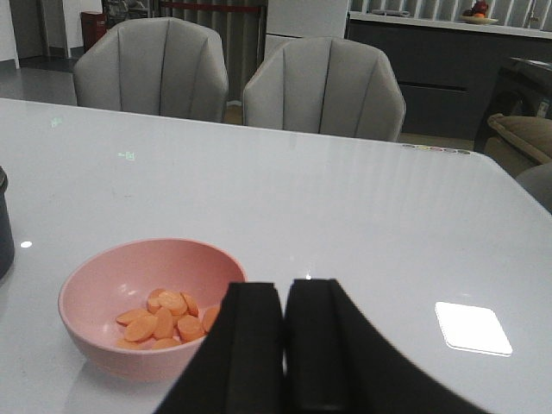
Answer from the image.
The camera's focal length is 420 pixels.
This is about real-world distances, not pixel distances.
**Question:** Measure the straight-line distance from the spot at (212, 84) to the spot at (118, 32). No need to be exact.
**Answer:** Approx. 358 millimeters.

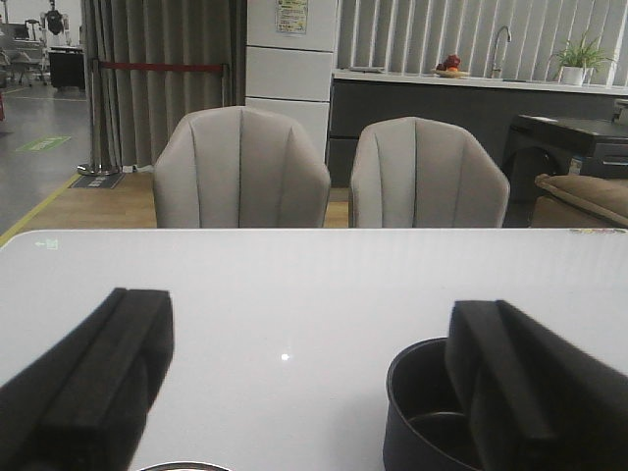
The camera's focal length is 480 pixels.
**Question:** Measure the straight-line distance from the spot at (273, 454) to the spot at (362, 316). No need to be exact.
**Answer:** Approx. 268 millimeters.

